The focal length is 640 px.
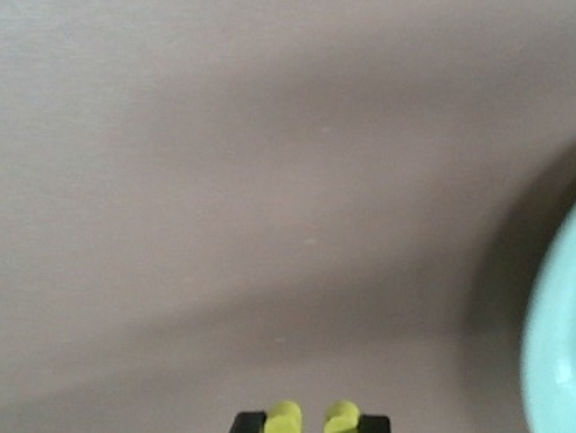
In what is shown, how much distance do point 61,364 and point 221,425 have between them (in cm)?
6.4

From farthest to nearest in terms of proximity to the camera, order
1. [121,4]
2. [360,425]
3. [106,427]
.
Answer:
[106,427], [121,4], [360,425]

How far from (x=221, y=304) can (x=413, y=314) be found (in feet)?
0.239

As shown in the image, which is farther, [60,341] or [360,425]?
[60,341]

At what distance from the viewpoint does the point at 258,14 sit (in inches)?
8.36

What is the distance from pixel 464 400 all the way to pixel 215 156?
14.0 cm

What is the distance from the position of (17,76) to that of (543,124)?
0.181 meters

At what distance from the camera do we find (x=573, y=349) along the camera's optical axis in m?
0.244

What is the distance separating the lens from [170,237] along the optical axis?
231 mm

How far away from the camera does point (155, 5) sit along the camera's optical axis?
0.690 ft

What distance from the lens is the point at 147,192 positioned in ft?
0.744

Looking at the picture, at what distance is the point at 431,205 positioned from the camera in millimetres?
233

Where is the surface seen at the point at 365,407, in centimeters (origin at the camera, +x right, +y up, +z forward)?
(3.1, -7.7, 25.4)

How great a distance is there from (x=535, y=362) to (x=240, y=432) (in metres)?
0.127

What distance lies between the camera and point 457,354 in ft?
0.819

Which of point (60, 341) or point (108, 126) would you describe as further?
point (60, 341)

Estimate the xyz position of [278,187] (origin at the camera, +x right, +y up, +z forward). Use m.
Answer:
(-0.003, 0.010, 0.228)

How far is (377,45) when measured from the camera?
0.710ft

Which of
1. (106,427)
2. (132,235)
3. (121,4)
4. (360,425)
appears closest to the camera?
(360,425)

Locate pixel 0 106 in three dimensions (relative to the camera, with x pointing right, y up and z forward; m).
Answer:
(-0.092, 0.035, 0.217)

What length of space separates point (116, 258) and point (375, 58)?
0.114 metres

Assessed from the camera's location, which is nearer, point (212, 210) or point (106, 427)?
point (212, 210)

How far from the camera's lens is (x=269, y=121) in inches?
8.74
